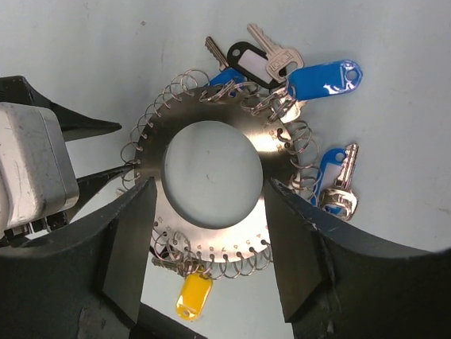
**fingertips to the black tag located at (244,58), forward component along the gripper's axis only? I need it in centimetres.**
Roughly 12.2 centimetres.

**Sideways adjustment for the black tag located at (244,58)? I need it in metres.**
Best guess: 0.026 metres to the right.

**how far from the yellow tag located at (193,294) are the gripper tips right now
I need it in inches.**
Around 6.0 inches, I'd say.

